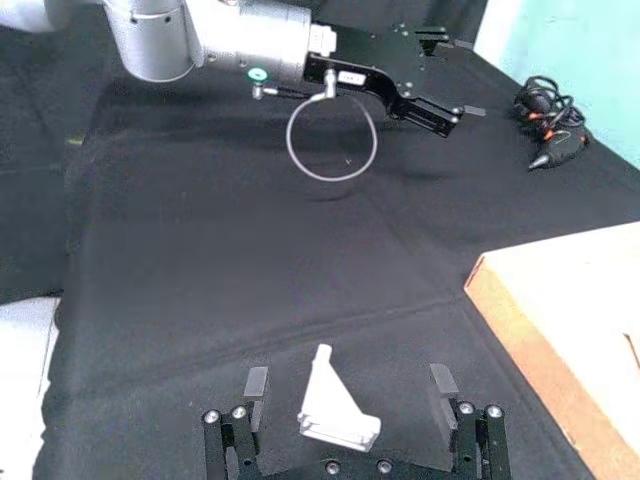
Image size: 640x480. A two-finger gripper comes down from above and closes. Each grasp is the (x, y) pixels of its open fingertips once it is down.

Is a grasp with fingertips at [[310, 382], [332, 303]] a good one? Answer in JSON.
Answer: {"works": false, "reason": "finger_hits_object"}

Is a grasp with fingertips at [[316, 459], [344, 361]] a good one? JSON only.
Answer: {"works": true}

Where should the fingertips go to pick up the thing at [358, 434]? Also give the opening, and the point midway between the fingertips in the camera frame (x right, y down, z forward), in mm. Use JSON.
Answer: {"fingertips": [[281, 403], [386, 422]], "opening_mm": 60, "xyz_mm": [9, 97, 222]}

